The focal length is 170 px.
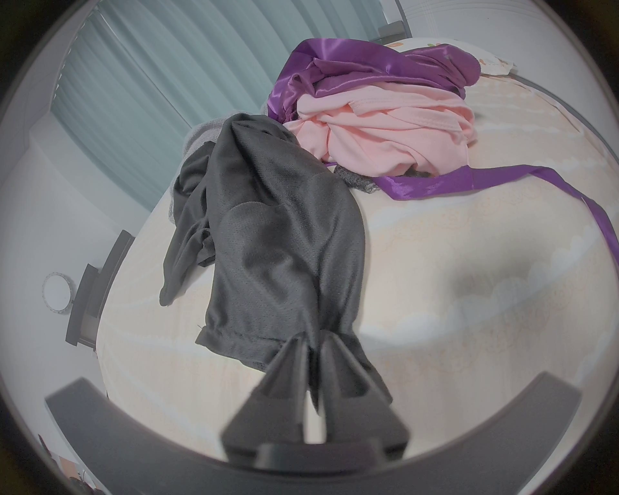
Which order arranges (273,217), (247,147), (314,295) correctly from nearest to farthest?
(314,295) → (273,217) → (247,147)

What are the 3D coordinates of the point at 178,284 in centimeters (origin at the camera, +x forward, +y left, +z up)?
(17.7, 16.6, -4.7)

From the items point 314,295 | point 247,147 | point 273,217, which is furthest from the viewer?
point 247,147

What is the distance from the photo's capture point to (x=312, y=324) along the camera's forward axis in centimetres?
8.2

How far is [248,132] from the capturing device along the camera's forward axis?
0.459 ft

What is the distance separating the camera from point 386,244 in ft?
0.337

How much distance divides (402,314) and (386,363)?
0.089 ft

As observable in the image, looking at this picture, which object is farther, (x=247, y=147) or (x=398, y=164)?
(x=247, y=147)

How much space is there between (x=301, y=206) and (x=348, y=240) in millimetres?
44

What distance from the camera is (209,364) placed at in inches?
4.35

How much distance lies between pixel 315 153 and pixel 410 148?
0.103 metres

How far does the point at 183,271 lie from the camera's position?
0.174 m

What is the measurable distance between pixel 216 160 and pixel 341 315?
0.160 metres

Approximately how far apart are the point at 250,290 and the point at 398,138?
0.489 ft

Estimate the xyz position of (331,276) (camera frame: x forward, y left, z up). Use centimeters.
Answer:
(9.6, -1.3, -1.7)

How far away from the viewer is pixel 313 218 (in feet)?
0.370

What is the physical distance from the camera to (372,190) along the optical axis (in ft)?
0.424

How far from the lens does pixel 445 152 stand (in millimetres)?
88

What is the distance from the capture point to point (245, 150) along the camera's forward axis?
140mm

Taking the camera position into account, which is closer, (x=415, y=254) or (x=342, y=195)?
(x=415, y=254)

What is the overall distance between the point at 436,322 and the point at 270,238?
0.107 m

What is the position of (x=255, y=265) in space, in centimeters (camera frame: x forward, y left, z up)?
(10.0, 3.3, -1.1)

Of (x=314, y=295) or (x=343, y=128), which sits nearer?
(x=314, y=295)
